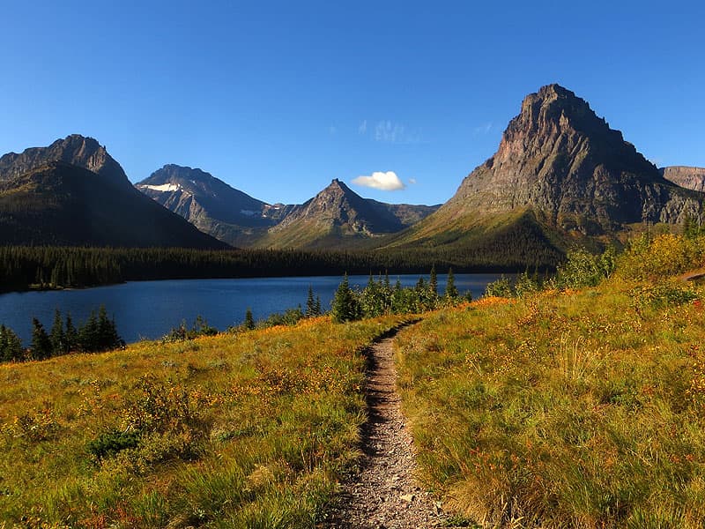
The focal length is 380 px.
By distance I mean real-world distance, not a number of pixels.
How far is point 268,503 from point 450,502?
2544 mm

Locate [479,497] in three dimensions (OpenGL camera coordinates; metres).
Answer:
(1.73, -3.17, -5.11)

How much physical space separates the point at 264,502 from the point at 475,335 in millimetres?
12233

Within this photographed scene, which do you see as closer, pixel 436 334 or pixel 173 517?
pixel 173 517

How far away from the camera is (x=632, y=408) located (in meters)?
7.25

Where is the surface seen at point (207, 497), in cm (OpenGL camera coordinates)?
(-212, -342, -551)

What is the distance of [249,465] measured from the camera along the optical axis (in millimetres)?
6445

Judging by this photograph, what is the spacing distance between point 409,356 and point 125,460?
981 centimetres

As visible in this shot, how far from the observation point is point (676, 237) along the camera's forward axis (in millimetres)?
27984

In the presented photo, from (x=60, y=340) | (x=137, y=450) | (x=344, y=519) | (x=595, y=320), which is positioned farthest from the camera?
(x=60, y=340)

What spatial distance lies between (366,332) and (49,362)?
23574 millimetres

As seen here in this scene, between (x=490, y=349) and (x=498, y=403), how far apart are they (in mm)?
4730

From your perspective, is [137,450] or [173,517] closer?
[173,517]

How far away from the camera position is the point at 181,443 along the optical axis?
312 inches

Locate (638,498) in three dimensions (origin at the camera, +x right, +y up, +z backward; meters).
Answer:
(3.53, -2.89, -4.65)

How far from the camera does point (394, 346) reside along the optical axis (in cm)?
1927

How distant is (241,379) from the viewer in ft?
44.2

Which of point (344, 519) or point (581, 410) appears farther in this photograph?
point (581, 410)

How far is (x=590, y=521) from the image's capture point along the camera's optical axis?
4496 mm

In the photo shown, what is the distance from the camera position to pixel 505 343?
44.8 ft

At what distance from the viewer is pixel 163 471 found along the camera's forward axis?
275 inches

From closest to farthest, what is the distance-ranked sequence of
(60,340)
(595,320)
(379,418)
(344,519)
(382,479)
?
(344,519)
(382,479)
(379,418)
(595,320)
(60,340)

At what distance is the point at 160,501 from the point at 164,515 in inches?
11.3
